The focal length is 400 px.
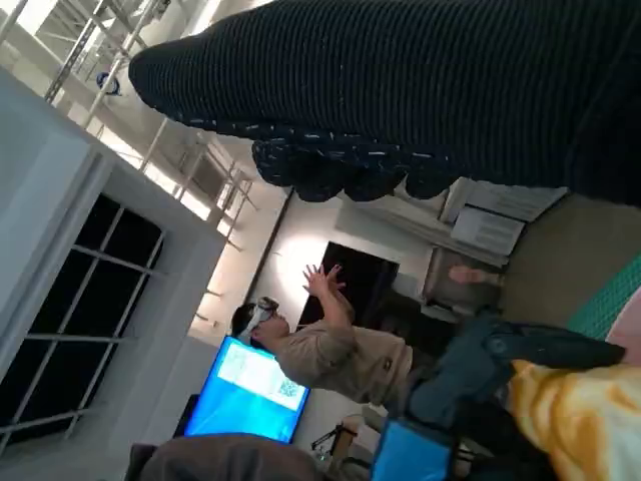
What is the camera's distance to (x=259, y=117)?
0.095m

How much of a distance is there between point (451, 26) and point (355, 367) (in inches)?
54.46

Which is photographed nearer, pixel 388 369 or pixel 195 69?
pixel 195 69

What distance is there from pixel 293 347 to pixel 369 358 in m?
0.262

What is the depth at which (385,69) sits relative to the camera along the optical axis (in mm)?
85

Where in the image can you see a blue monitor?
(250, 391)

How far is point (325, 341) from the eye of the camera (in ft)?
4.346

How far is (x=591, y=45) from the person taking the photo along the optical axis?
0.070m

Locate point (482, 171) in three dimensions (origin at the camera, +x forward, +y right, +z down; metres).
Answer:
(0.084, 0.034, -0.014)

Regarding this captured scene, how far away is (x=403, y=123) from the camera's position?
86 mm

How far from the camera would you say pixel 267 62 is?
0.091 metres

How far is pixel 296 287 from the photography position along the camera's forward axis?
11.937 feet

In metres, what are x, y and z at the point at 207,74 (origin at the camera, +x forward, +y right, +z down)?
(0.093, -0.026, -0.038)

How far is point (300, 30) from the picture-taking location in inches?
3.61

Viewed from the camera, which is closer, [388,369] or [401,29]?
[401,29]

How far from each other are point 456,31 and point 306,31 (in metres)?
0.033
